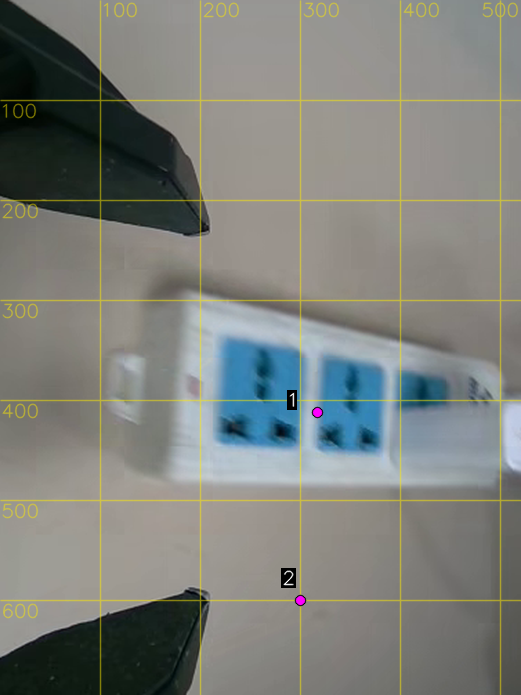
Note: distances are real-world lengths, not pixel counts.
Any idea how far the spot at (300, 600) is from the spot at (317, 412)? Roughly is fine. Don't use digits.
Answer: Nine centimetres
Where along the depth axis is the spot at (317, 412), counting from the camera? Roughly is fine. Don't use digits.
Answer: Twenty centimetres
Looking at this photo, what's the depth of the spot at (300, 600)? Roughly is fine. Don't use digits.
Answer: Twenty-three centimetres
